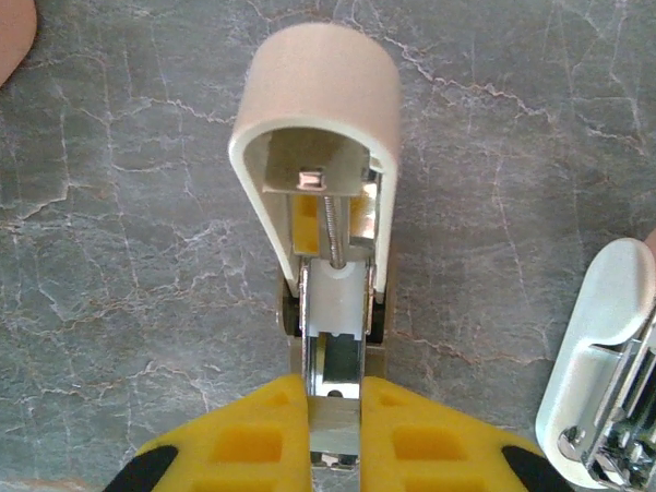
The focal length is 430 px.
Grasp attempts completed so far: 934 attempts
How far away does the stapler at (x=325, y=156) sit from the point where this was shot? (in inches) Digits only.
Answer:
2.3
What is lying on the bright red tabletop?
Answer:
The tabletop isn't red; it is grey with pale, vein-like lines, and there are staplers on it.
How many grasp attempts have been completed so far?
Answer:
So far, 934 grasp attempts have been completed.
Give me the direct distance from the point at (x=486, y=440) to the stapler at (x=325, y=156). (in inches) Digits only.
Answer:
1.9
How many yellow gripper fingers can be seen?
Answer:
Two
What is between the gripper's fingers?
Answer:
An open stapler
